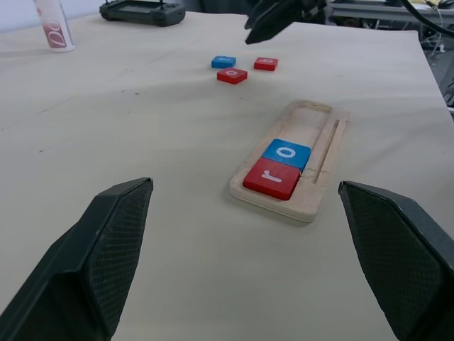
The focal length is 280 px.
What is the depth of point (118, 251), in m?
0.072
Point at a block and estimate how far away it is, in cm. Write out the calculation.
Pixel: (270, 177)
Edge pixels: (249, 171), (294, 186)
Span in pixels = sqrt((294 - 249)^2 + (186 - 171)^2) = 47 px
True span ≈ 3.3 cm
Depth = focal length * true span / span in pixels = 280 * 3.3 / 47 = 19.7 cm
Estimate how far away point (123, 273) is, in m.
0.075
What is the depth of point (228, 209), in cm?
18.9
